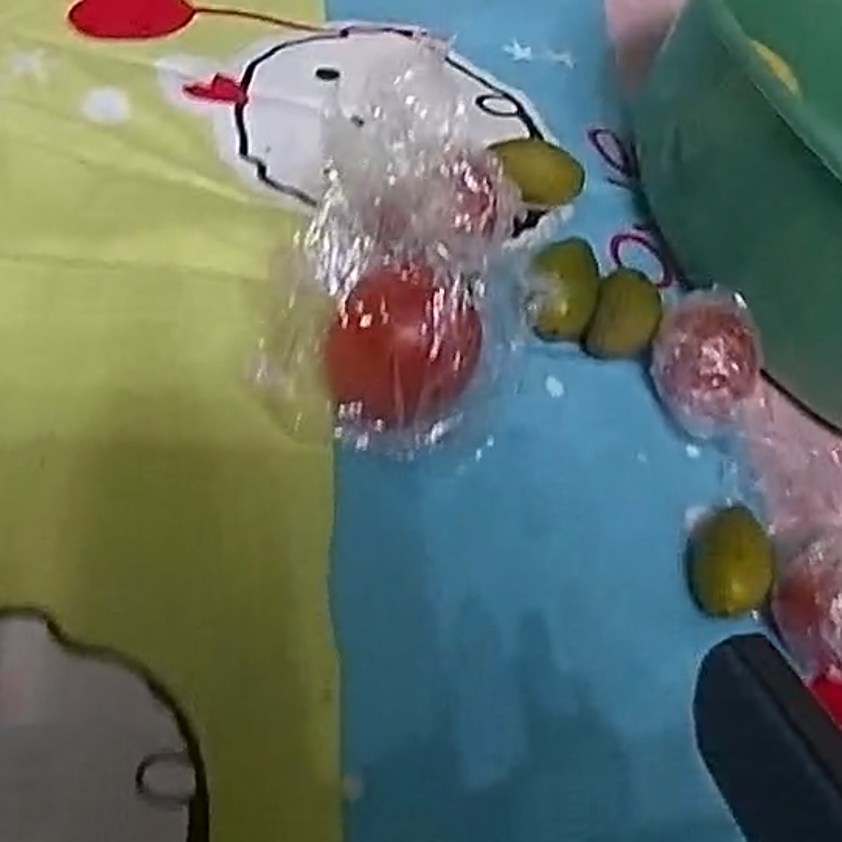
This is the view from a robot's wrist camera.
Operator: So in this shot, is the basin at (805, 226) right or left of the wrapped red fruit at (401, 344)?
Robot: Right.
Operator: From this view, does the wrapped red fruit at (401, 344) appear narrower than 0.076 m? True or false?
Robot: True.
